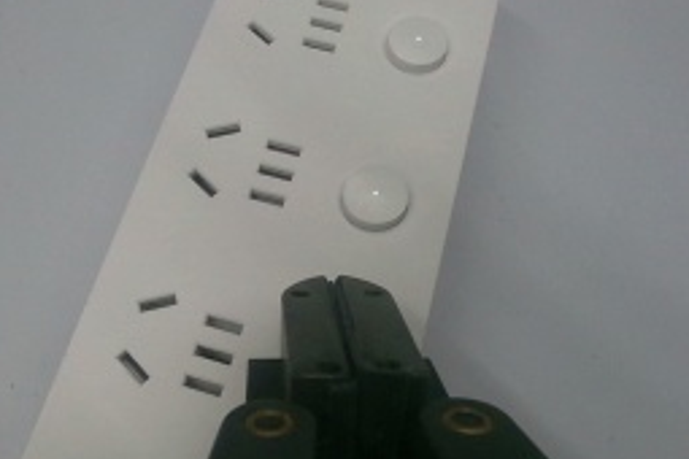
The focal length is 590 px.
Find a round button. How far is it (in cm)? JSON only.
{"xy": [417, 39], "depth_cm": 12.0}
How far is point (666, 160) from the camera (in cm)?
16.1
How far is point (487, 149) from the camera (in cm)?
16.3
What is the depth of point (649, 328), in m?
0.147
